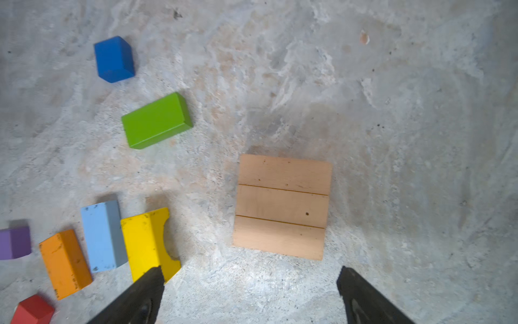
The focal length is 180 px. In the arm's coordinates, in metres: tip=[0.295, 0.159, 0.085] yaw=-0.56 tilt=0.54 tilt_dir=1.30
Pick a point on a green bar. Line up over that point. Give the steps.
Green bar: pixel (162, 118)
Spot straight below the gripper: (260, 241)
Error right in the picture: about -0.087 m
Error up in the picture: about 0.101 m
Picture right, in the arm's axes = (cos(yaw), sin(yaw)) = (cos(-0.56), sin(-0.56)) = (0.847, -0.531)
Picture up, in the arm's axes = (-sin(yaw), cos(yaw)) = (0.531, 0.847)
Move = error right * picture right + error up * picture up = -0.087 * (0.847, -0.531) + 0.101 * (0.531, 0.847) = (-0.020, 0.132) m
New position = tip + move = (0.295, 0.159) + (-0.020, 0.132) = (0.275, 0.291) m
Length of the move = sqrt((-0.020)^2 + 0.132^2) = 0.134 m
Already lined up (within 0.02 m)? 0.134 >= 0.02, so no
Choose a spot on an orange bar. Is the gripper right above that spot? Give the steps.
Orange bar: pixel (63, 258)
Spot straight below the gripper: (260, 241)
Error right in the picture: about -0.201 m
Error up in the picture: about -0.023 m
Picture right, in the arm's axes = (cos(yaw), sin(yaw)) = (cos(-0.56), sin(-0.56)) = (0.847, -0.531)
Picture up, in the arm's axes = (-sin(yaw), cos(yaw)) = (0.531, 0.847)
Move = error right * picture right + error up * picture up = -0.201 * (0.847, -0.531) + (-0.023) * (0.531, 0.847) = (-0.182, 0.087) m
New position = tip + move = (0.295, 0.159) + (-0.182, 0.087) = (0.113, 0.246) m
Length of the move = sqrt((-0.182)^2 + 0.087^2) = 0.202 m
Lined up (within 0.02 m)? 0.202 >= 0.02, so no
